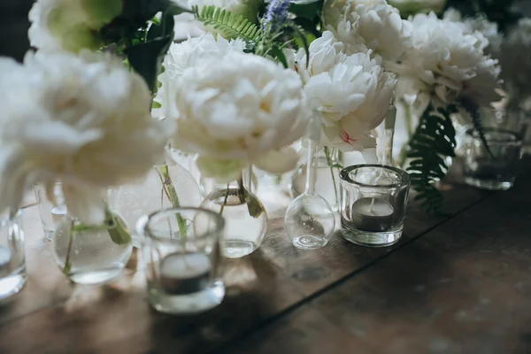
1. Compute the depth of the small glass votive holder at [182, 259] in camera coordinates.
546 mm
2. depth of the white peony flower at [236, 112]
509 mm
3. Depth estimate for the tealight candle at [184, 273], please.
544 mm
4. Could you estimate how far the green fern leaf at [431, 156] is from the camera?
749 mm
